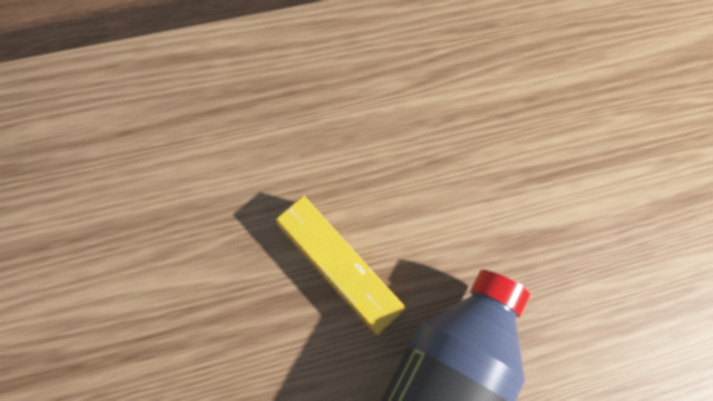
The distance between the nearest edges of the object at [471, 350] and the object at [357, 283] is 1 centimetre.
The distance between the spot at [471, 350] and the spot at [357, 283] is 7 centimetres.
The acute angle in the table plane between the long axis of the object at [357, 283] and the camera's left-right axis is 48°.
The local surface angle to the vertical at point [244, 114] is 90°.
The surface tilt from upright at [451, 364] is 65°.
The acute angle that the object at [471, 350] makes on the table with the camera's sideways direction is 61°.
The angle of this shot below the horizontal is 76°.
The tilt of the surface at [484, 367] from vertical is 89°.
